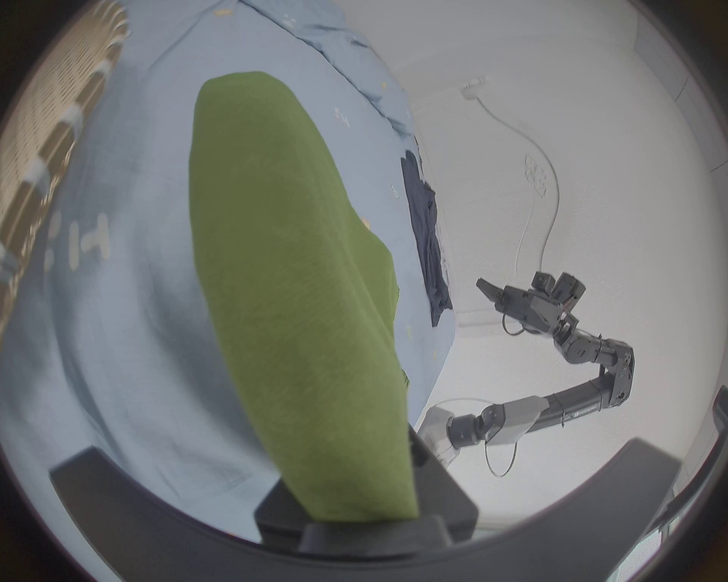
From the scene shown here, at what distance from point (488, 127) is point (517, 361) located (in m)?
1.22

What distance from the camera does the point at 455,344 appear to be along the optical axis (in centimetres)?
95.9

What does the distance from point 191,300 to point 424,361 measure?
1.644 feet

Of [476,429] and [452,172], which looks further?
[452,172]

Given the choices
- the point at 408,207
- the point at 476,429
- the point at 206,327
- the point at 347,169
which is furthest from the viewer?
the point at 408,207

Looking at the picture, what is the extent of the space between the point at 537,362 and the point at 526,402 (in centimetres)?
64.4

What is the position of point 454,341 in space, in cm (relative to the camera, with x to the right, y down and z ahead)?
(47.5, 26.3, 96.1)

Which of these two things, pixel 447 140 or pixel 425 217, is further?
pixel 447 140

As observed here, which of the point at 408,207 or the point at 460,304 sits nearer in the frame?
the point at 408,207

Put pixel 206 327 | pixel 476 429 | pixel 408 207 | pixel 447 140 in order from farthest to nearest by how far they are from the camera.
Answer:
pixel 447 140
pixel 408 207
pixel 476 429
pixel 206 327

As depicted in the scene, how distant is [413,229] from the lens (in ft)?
1.86

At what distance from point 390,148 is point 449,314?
0.69m

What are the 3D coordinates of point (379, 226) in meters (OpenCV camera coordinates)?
(0.031, -0.125, 0.366)

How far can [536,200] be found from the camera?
680mm

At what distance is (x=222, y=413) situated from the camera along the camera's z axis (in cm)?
10.7

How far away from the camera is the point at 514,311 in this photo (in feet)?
0.89

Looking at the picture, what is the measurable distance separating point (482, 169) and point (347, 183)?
0.91 m

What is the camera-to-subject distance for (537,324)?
23.1 centimetres

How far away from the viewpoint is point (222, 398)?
11.1 cm

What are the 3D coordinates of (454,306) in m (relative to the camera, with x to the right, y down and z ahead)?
(0.467, 0.078, 0.954)

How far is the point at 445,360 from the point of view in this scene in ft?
2.27

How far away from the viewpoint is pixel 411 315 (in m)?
0.44

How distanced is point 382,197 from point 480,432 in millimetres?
582
